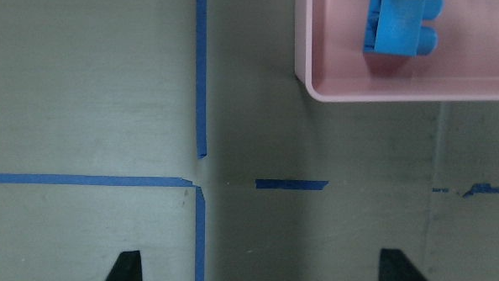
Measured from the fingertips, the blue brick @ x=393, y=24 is 25.9 cm away.
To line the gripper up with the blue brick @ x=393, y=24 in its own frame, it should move 12.7 cm to the right and 11.4 cm up.
